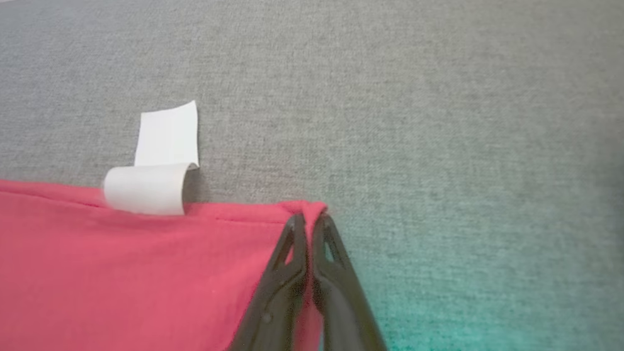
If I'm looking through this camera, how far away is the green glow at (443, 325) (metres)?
0.091 metres
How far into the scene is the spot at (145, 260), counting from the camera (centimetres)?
10.0 centimetres
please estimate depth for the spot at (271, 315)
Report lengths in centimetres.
6.7 centimetres
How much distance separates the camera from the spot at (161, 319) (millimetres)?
90 millimetres
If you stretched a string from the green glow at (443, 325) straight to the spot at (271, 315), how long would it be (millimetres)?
56 millimetres
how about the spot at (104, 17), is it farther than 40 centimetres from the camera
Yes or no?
no
